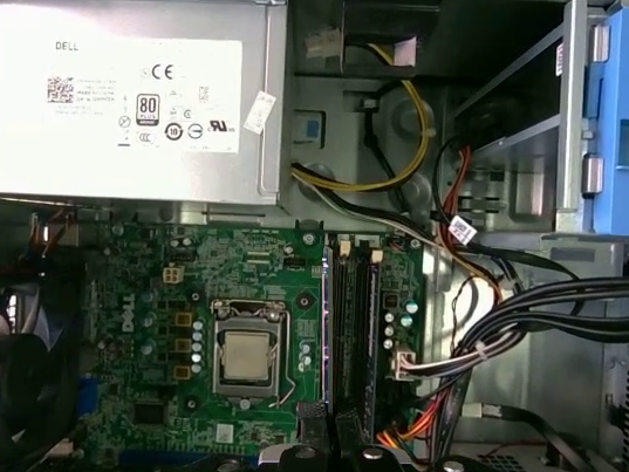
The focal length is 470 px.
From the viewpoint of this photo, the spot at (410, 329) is 31.7 centimeters away.
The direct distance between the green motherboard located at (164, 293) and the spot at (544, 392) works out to 28.0 centimeters.
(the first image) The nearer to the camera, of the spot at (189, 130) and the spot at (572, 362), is the spot at (189, 130).
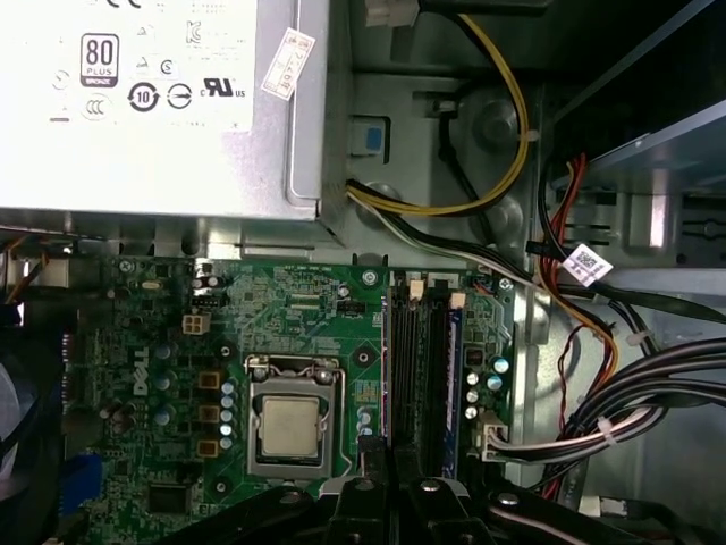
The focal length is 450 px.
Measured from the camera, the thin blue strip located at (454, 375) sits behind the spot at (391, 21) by 5.4 centimeters.
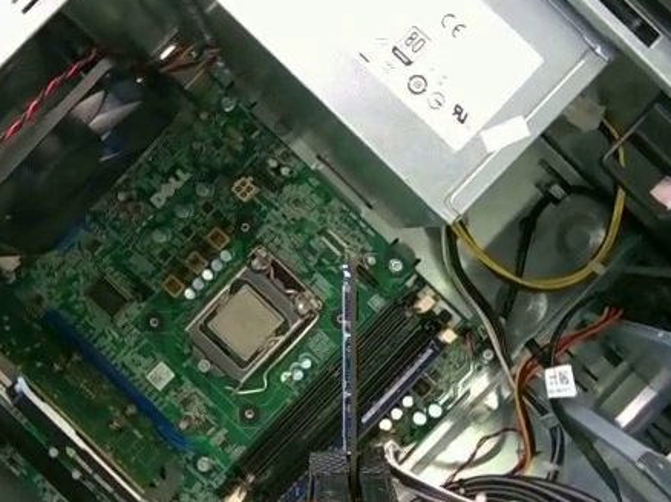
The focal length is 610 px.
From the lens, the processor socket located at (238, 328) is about 33.7 centimeters away.
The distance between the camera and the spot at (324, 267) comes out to 34.4 centimeters.
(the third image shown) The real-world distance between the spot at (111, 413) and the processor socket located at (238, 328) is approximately 7.9 centimeters.
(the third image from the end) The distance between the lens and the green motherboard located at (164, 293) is 31.6 centimeters.
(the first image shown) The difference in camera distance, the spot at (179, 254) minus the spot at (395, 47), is 13.3 centimeters.
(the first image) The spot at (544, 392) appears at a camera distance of 33.8 centimeters.
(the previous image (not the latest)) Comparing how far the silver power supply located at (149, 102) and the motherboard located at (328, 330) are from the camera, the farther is the motherboard.
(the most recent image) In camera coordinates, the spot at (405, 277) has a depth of 34.6 centimeters.
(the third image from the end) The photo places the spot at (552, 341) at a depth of 33.9 centimeters.
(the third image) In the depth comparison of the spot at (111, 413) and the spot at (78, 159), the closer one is the spot at (78, 159).
